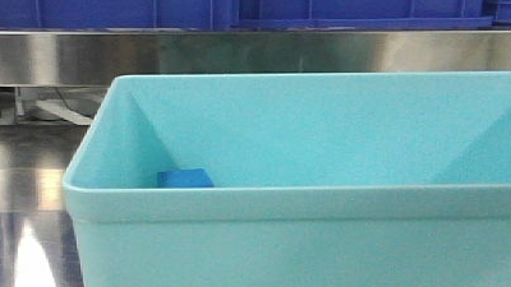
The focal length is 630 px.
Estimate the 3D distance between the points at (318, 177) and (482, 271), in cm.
22.7
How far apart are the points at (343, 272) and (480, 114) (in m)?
0.280
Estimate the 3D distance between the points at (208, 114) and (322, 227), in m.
0.237
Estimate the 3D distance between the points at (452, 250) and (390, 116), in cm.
23.3
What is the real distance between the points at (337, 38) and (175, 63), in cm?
17.9
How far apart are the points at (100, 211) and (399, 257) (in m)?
0.126
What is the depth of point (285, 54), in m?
0.683
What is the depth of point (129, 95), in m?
0.464
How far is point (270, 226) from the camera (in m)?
0.256
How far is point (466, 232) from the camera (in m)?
0.260
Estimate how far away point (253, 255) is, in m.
0.262
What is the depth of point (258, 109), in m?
0.470
